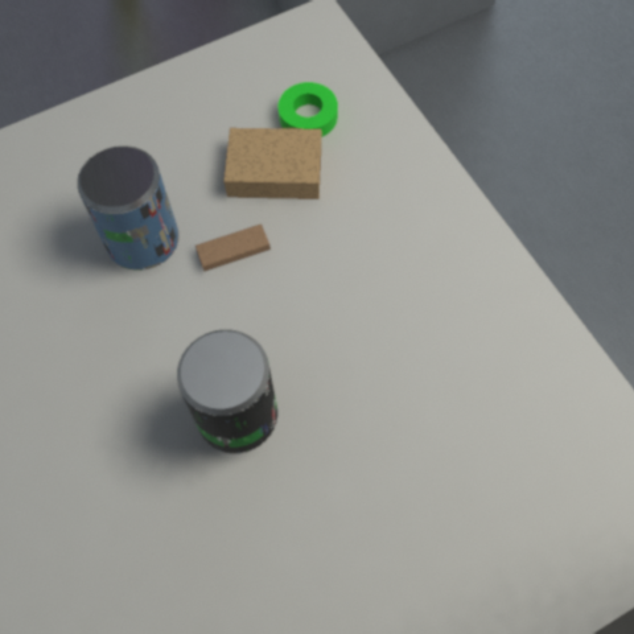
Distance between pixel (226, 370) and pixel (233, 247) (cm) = 19.8
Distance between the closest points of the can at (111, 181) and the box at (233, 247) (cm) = 1.9
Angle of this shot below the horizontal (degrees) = 64
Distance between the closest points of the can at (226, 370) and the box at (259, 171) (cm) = 20.0
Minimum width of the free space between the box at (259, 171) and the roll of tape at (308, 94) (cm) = 0.8
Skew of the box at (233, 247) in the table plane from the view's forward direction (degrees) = 72
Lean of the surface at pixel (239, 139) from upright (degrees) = 90
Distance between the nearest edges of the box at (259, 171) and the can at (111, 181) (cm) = 6.0
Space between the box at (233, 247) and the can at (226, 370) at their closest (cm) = 11.8
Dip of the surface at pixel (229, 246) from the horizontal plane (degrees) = 0
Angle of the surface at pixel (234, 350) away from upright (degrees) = 90
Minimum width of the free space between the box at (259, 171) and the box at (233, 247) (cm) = 3.7
